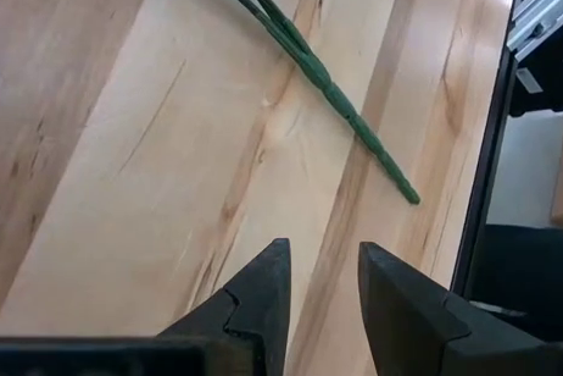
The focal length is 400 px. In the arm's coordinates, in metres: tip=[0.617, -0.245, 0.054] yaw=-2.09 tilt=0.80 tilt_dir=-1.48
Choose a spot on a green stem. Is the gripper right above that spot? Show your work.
Green stem: pixel (322, 79)
Spot straight below the gripper: (266, 254)
Offset right in the image ~ 0.018 m
Offset up in the image ~ 0.062 m
Image right, in the arm's axes = (cos(yaw), sin(yaw)) = (cos(-2.09), sin(-2.09)) = (-0.496, -0.868)
Image up, in the arm's axes = (-sin(yaw), cos(yaw)) = (0.868, -0.496)
Move = offset right * image right + offset up * image up = 0.018 * (-0.496, -0.868) + 0.062 * (0.868, -0.496) = (0.045, -0.046) m
Target = tip + move = (0.617, -0.245) + (0.045, -0.046) = (0.662, -0.291) m
Distance to move = sqrt(0.045**2 + (-0.046)**2) = 0.064 m
Lined up (within 0.02 m)? 0.064 >= 0.02, so no
